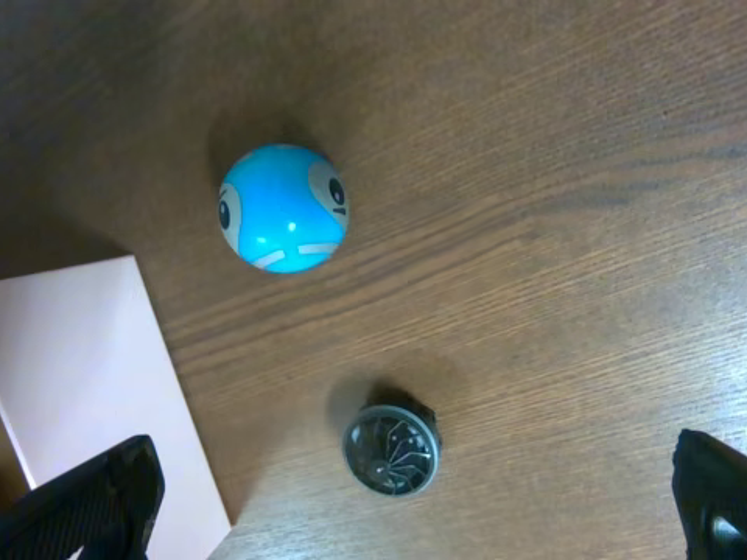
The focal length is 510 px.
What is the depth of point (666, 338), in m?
0.244
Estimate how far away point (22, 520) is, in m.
0.064
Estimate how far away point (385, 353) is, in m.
0.280
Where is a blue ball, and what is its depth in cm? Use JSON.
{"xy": [280, 204], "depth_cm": 21.6}
